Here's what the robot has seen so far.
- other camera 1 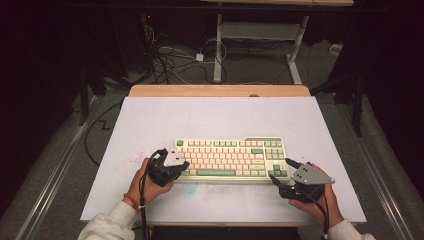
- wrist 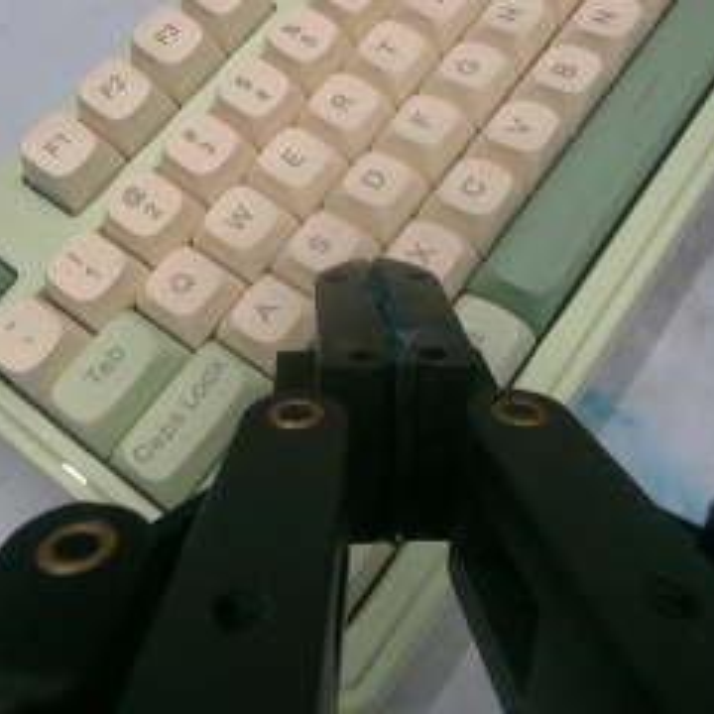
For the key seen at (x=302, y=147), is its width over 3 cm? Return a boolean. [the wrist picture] False
